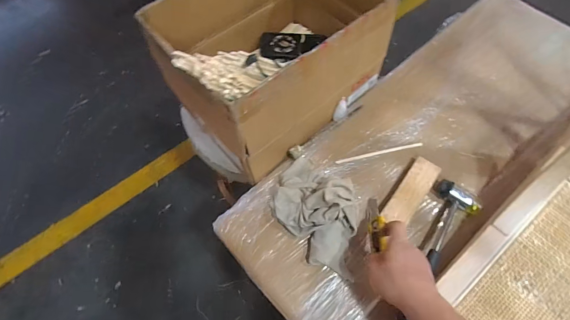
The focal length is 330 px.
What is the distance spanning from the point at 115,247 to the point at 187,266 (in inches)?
12.88

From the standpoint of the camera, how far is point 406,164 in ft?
2.287

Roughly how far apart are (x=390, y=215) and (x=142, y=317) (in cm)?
112.1

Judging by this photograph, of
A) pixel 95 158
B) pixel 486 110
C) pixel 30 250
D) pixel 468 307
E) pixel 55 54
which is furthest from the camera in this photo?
pixel 55 54

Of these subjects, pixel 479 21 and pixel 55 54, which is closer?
pixel 479 21

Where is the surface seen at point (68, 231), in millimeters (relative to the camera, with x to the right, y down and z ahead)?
(-944, 311, 1452)

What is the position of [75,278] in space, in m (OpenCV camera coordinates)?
(-0.847, 0.481, 1.345)

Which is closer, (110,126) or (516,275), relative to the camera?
(516,275)

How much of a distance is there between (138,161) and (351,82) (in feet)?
4.094

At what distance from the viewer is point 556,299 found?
51.8 centimetres

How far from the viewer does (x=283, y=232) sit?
2.101ft

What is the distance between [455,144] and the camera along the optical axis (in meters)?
0.712

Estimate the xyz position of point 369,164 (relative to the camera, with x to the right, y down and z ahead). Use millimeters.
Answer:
(179, 9, 704)

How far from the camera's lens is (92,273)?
1.357 meters

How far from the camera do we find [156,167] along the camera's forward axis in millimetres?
1568

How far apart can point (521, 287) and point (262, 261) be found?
0.428 meters

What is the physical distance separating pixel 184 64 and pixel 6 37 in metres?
2.373

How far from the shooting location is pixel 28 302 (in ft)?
4.271

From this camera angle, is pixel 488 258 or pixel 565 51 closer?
pixel 488 258

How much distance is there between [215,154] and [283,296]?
384 mm

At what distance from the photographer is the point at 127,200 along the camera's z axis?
1503 millimetres

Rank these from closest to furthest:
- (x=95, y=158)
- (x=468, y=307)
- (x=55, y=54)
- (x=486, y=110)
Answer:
(x=468, y=307)
(x=486, y=110)
(x=95, y=158)
(x=55, y=54)

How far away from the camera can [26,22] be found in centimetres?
216.9
